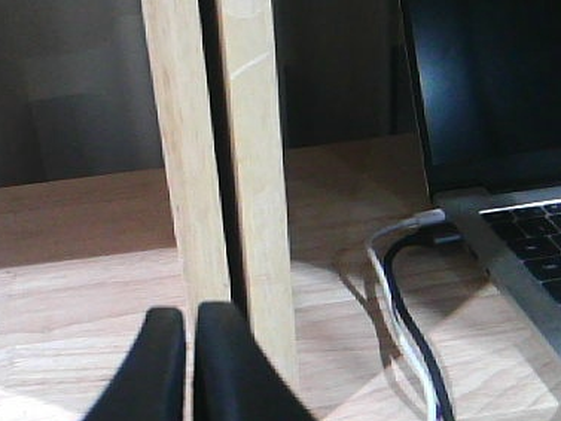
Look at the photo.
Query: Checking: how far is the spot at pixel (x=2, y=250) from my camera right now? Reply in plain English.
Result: It's roughly 479 mm from the lens.
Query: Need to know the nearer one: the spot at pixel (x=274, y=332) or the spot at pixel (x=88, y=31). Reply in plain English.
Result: That would be the spot at pixel (x=274, y=332).
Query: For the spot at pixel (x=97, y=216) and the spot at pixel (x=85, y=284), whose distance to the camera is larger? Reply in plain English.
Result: Farther: the spot at pixel (x=97, y=216)
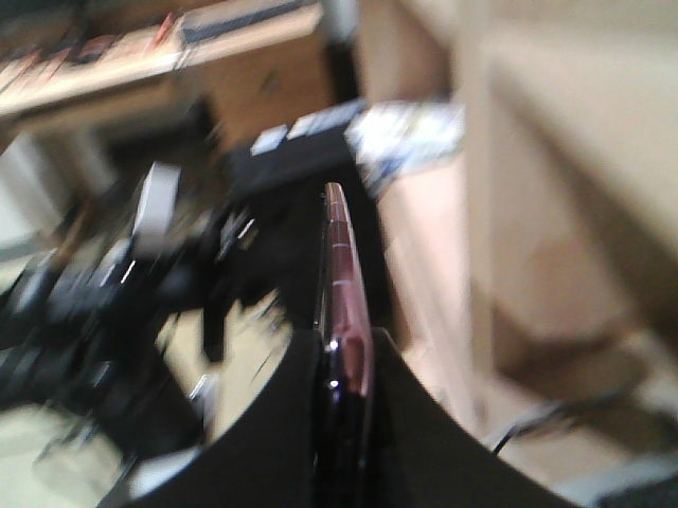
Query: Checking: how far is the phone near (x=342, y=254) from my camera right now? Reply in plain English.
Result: It's roughly 123 mm from the lens.
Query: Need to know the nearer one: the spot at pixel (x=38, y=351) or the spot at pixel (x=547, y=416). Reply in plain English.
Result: That would be the spot at pixel (x=38, y=351).
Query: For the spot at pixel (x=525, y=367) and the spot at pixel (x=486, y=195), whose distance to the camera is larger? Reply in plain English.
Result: Farther: the spot at pixel (x=525, y=367)
